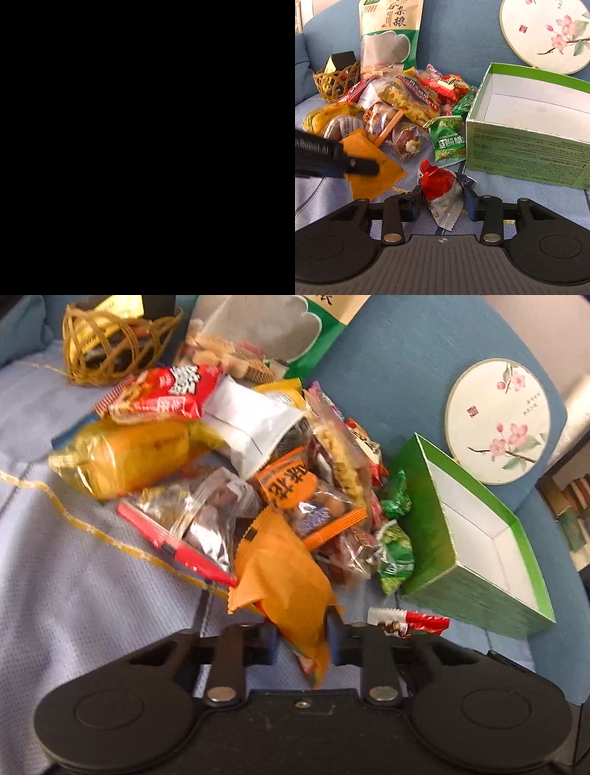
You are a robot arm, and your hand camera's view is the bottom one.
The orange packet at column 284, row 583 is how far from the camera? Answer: 0.120 meters
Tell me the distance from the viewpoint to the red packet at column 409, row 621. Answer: 0.180 meters
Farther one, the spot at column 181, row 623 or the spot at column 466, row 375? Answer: the spot at column 466, row 375
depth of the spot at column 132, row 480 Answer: 0.120 meters
